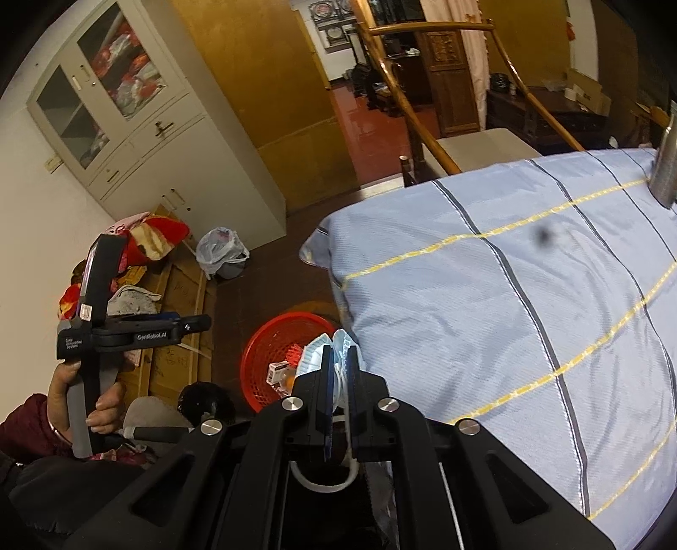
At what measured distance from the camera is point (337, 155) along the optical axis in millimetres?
1515

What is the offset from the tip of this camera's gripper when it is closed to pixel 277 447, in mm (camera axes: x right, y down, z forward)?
(-18, 7, -69)

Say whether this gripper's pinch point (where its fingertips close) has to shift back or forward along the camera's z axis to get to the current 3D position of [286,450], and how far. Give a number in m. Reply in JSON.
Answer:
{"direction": "back", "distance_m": 0.065}

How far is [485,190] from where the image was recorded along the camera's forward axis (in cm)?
26.3

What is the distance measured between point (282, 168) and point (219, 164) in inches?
20.87

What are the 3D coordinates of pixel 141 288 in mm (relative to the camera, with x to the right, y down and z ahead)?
(-786, 1, 813)

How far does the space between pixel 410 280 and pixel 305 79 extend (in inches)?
56.36

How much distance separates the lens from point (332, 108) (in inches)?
49.34

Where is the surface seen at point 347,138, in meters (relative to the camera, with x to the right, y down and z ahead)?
(0.069, -1.557, 2.379)

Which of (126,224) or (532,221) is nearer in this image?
(532,221)

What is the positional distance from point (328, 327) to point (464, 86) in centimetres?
94.9

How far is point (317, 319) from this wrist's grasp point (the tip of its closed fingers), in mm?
341

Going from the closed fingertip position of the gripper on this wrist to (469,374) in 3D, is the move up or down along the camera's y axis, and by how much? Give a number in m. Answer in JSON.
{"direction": "down", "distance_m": 0.030}

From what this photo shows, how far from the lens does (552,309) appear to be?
17.7 centimetres

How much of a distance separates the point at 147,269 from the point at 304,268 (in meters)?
0.78

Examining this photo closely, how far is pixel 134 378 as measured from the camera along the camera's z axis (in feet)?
2.19

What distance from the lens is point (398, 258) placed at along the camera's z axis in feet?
0.80

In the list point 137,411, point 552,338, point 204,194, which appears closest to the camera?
point 552,338

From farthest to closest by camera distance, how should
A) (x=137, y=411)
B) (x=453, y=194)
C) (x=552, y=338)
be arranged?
1. (x=137, y=411)
2. (x=453, y=194)
3. (x=552, y=338)

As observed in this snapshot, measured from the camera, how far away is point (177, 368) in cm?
91.0

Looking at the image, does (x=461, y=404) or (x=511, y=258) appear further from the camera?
(x=511, y=258)

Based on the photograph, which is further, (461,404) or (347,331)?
(347,331)

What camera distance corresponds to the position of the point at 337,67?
3.30 m

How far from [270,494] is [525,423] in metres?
0.20

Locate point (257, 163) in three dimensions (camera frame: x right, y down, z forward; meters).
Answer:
(-0.474, -0.707, 1.306)

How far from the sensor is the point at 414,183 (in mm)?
848

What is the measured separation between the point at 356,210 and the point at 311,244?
0.10 m
